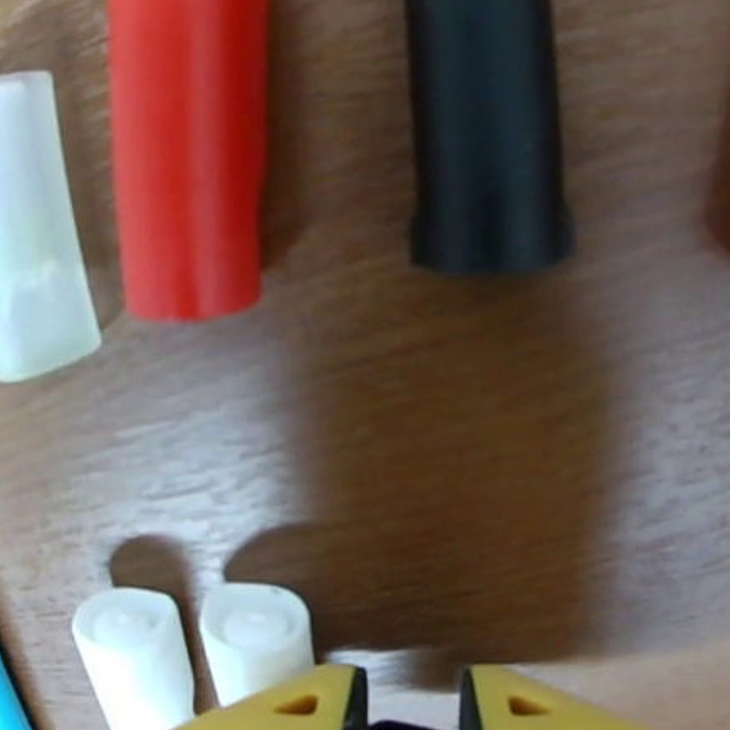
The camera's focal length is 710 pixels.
Scanning the photo from the right edge inward, does the black cap at (492, 213) show up earlier than the frosted cap at (128, 631)?
Yes
Suppose something hits the black cap at (492, 213) on the side next to the frosted cap at (128, 631). Does the black cap at (492, 213) move left or right in the image?
Right
